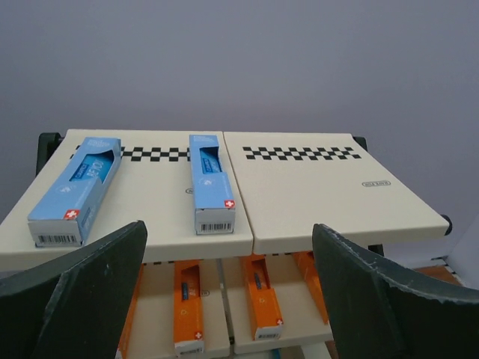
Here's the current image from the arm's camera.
If someone blew on the toothpaste box @ <60, 221> from the side facing away from the middle of the photo, which way would it drift in the image, right or left? Return JSON.

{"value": "right"}

If the toothpaste box @ <60, 221> must end up exactly halfway across the photo, which way does it travel, right or left? Return JSON.

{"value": "right"}

